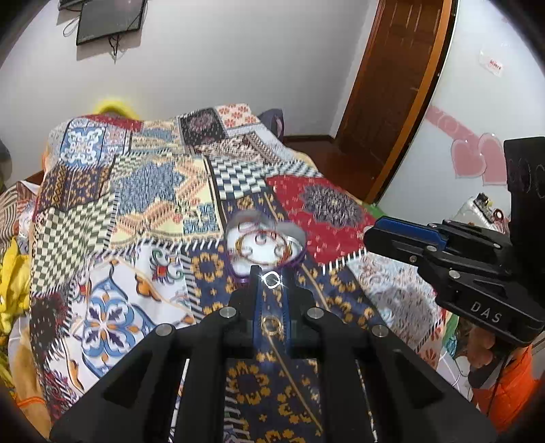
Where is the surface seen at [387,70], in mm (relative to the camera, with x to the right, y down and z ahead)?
(975, -1273, 1242)

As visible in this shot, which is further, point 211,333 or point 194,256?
point 194,256

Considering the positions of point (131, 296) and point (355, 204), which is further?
point (355, 204)

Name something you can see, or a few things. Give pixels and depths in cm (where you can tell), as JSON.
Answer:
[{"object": "small silver ring", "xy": [271, 279]}, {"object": "round purple-rimmed jewelry box", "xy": [264, 246], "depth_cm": 24.9}, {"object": "gold ring", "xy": [271, 323]}, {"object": "wooden door", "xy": [391, 85], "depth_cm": 127.0}]

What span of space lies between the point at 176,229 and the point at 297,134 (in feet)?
6.188

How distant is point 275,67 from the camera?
1.269 m

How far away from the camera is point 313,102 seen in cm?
170.9

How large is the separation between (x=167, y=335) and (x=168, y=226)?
0.730ft

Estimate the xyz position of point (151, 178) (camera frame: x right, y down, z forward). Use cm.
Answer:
(-20.9, -7.1, 30.9)

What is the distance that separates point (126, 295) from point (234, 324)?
0.159 meters

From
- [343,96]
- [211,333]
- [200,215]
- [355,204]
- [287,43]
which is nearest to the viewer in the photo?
[211,333]

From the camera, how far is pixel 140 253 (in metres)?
0.202

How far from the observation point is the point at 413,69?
1.024m

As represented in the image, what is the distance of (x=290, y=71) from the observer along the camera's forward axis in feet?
4.430

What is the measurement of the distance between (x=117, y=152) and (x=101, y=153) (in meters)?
0.046

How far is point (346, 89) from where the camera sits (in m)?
1.721

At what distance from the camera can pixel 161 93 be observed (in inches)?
39.50

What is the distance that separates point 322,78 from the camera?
1531 millimetres
